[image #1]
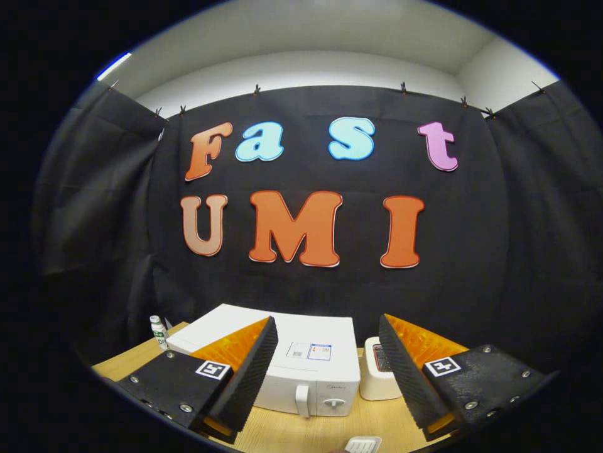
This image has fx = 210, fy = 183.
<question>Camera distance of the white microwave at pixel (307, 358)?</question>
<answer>0.304 m</answer>
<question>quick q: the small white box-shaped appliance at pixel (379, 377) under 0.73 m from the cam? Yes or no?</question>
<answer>yes</answer>
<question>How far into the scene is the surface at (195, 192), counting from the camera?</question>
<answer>0.865 m</answer>
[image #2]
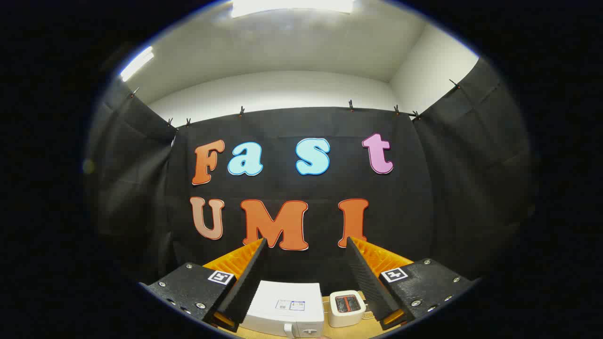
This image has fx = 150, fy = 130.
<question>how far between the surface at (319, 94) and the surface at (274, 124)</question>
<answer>1.303 m</answer>
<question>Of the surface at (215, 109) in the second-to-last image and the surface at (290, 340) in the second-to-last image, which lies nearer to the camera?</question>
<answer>the surface at (290, 340) in the second-to-last image</answer>
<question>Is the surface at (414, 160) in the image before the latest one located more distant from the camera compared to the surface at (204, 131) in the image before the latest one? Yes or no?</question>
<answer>no</answer>
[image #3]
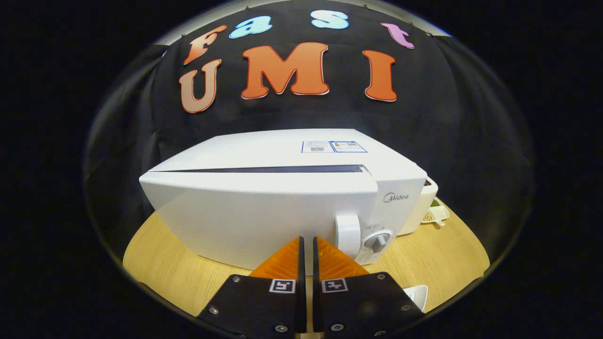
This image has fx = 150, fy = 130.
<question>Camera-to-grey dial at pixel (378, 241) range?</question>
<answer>0.169 m</answer>
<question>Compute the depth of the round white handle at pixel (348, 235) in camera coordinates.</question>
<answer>0.126 m</answer>
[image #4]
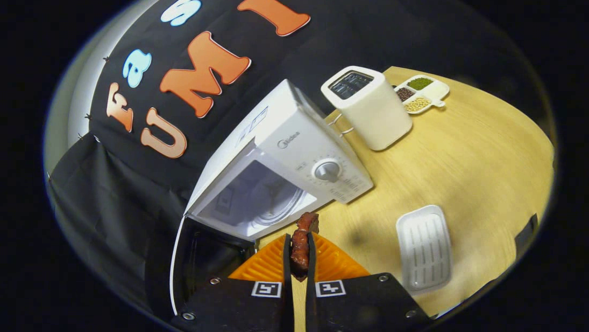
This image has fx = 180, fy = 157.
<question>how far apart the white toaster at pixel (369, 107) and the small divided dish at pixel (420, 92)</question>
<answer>0.227 m</answer>
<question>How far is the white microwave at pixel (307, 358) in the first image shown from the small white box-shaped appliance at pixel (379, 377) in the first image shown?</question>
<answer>0.173 m</answer>
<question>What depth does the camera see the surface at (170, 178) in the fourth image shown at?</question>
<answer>0.926 m</answer>
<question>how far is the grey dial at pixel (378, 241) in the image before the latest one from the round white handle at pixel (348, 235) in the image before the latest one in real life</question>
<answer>0.079 m</answer>
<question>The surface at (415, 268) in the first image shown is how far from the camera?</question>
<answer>0.654 m</answer>
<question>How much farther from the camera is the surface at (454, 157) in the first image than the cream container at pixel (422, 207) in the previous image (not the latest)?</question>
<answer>0.401 m</answer>
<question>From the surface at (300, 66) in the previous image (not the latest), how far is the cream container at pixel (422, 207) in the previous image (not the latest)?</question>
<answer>0.651 m</answer>
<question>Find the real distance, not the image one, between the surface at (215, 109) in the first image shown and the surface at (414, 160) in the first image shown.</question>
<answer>1.055 m</answer>
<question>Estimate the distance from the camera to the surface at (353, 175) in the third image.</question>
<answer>0.136 m</answer>
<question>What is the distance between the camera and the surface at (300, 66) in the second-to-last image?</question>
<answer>0.446 m</answer>
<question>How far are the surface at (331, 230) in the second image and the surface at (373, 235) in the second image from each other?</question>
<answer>0.221 m</answer>
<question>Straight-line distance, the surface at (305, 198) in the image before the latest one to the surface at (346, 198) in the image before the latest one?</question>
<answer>0.035 m</answer>
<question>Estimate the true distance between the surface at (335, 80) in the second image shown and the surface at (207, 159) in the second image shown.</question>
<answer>2.201 m</answer>
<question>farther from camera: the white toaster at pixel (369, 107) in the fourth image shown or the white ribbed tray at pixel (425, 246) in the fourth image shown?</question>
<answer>the white toaster</answer>
